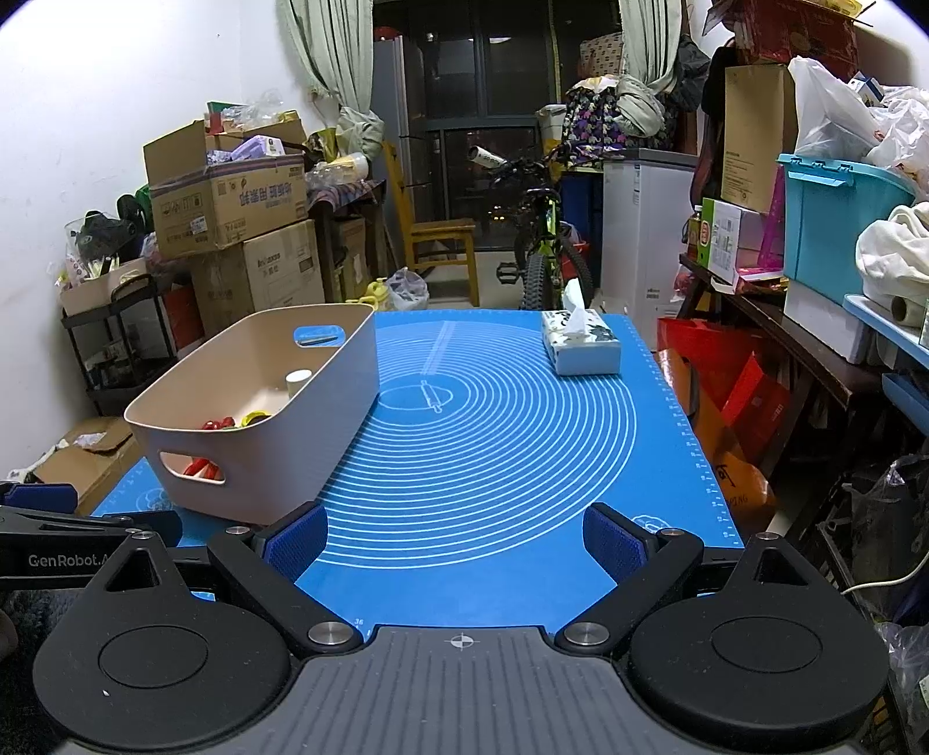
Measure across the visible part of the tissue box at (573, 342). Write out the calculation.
Real size ~ 10.3 cm
Edges: (544, 343), (618, 341)
Apparent size = sqrt((618 - 544)**2 + (343 - 341)**2) = 74 px
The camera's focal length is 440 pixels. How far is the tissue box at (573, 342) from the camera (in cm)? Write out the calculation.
Distance from the camera = focal length * real size / apparent size = 440 * 10.3 / 74 = 61.2 cm
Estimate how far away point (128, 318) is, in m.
1.103
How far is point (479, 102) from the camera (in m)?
2.701
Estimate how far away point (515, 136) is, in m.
2.843
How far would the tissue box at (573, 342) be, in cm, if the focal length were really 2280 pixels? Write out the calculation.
Distance from the camera = focal length * real size / apparent size = 2280 * 10.3 / 74 = 317.4 cm
